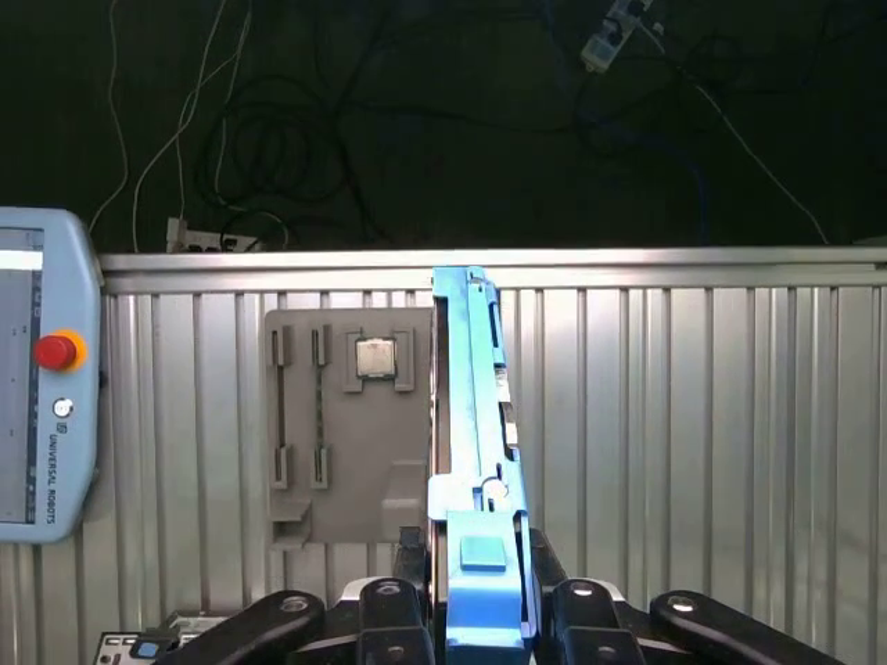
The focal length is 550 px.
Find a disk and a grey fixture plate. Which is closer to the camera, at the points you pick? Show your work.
Disk: pixel (473, 414), depth ≈ 16.1 cm
Grey fixture plate: pixel (347, 428), depth ≈ 50.8 cm
Depths: 16.1 < 50.8
Closer: disk
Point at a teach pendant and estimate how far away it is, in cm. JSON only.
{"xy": [43, 374], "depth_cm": 47.7}
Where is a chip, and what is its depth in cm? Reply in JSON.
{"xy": [376, 356], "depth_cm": 49.4}
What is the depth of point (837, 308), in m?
0.52
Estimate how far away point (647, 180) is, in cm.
135.6
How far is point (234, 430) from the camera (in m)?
0.52
